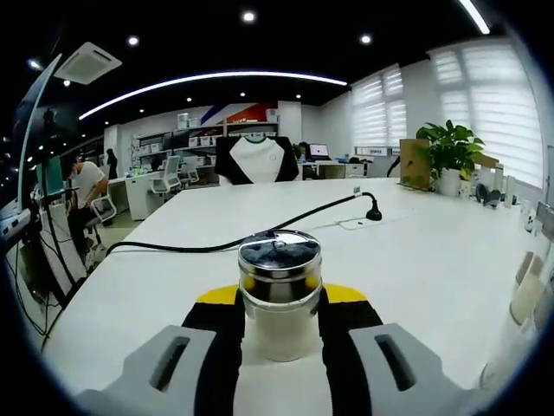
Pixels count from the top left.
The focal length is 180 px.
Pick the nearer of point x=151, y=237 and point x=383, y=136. Point x=151, y=237
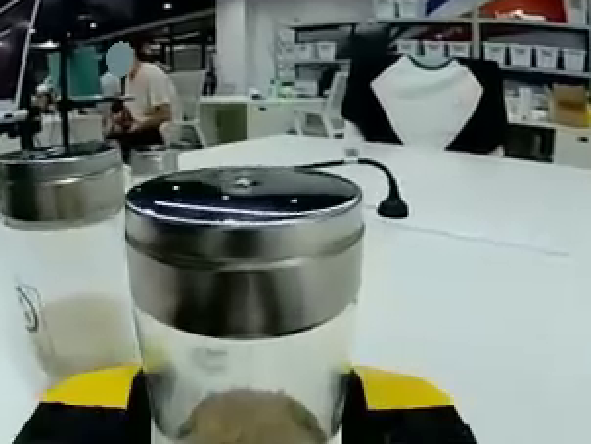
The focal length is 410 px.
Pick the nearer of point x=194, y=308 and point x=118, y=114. Point x=194, y=308
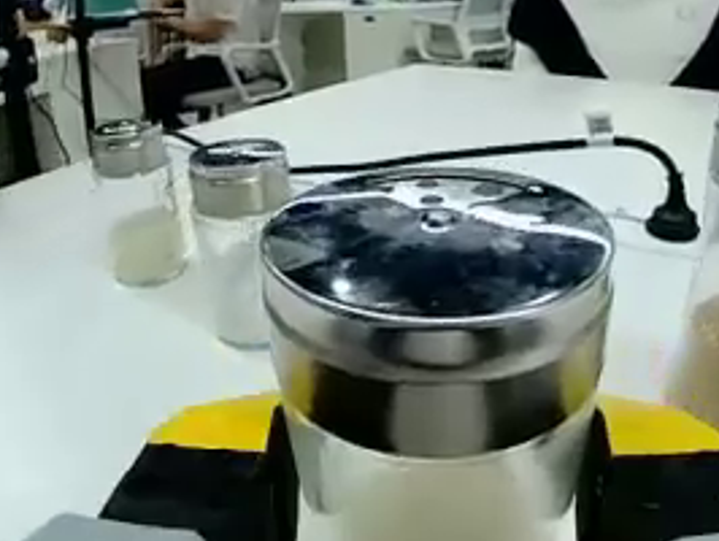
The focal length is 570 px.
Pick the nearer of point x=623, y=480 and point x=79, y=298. Point x=623, y=480
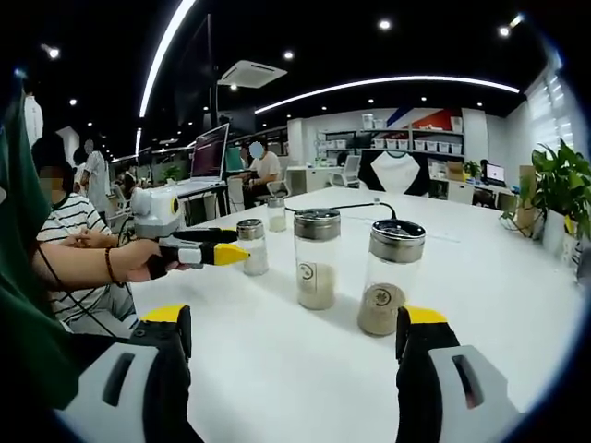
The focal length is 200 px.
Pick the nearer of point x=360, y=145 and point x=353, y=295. Point x=353, y=295
